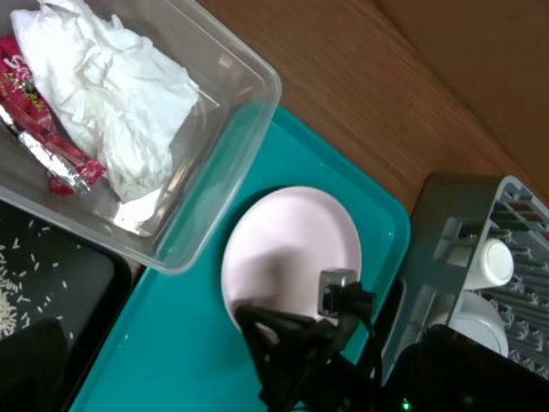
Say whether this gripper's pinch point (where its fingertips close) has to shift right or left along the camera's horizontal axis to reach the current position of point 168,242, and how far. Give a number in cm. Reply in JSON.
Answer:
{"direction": "left", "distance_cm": 9.1}

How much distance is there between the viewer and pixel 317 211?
452 mm

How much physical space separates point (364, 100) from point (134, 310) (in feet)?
1.227

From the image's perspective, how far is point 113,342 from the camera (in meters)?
0.344

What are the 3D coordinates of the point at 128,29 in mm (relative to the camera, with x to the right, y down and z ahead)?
(-128, -155, 316)

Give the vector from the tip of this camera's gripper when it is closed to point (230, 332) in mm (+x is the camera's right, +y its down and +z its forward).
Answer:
(-41, 106, 314)

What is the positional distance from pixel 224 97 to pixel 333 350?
26.0 centimetres

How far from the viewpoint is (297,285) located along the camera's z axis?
447 mm

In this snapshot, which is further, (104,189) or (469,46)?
(469,46)

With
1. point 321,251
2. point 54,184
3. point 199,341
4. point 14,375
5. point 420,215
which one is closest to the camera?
point 14,375

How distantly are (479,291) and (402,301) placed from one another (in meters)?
0.196

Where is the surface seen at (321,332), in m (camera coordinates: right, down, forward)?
(0.041, 0.111, 0.331)

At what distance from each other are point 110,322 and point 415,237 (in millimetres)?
398

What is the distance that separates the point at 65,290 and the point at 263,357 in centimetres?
19.5

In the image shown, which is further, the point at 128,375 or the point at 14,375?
the point at 128,375

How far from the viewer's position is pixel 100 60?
0.292m

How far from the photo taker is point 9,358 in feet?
0.226

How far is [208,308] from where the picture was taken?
39.4 cm

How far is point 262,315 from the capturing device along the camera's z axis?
1.211 feet

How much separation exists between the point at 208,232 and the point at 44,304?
0.175m

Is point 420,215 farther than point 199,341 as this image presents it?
Yes

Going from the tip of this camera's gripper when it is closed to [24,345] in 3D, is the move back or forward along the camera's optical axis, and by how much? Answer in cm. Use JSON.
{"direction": "back", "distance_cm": 2.1}

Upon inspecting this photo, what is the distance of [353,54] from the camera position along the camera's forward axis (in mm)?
478

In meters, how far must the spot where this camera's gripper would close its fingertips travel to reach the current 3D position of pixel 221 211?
0.190

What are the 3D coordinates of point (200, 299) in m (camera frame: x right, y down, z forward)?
(-0.079, 0.099, 0.389)

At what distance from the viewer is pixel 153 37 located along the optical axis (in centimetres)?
32.2

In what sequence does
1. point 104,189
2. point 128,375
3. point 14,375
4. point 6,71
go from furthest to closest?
point 128,375 > point 104,189 > point 6,71 > point 14,375
